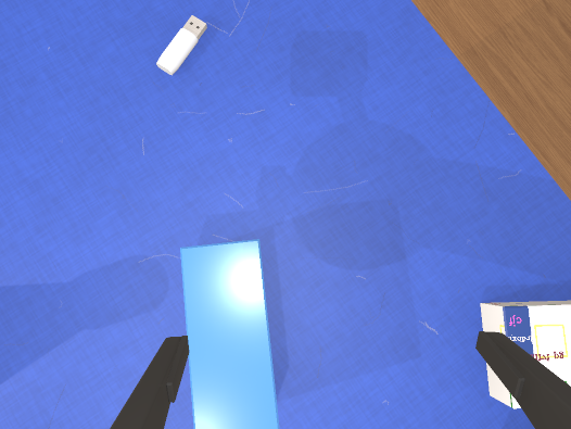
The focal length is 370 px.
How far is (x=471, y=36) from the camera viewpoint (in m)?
1.190

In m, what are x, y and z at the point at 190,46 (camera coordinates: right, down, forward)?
(-0.065, -0.114, 0.249)

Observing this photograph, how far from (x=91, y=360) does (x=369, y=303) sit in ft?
0.579

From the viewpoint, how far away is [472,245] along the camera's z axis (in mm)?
251

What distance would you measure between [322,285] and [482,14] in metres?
1.320

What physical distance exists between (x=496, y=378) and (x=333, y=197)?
14.7 cm

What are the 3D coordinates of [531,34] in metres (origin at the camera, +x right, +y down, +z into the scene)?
(0.771, -0.567, 1.206)

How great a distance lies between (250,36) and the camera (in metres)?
0.260

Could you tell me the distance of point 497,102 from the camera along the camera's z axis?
1.164 meters

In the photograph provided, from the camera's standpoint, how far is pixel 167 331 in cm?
22.8

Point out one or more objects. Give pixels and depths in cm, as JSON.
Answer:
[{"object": "box", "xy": [560, 342], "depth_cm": 22.2}, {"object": "block", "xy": [228, 343], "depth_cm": 18.5}, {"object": "plug", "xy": [181, 45], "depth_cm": 24.7}]

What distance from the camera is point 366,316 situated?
0.239 m

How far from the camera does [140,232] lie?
0.772ft

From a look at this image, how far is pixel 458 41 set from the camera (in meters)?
1.184

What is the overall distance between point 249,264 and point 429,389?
144mm
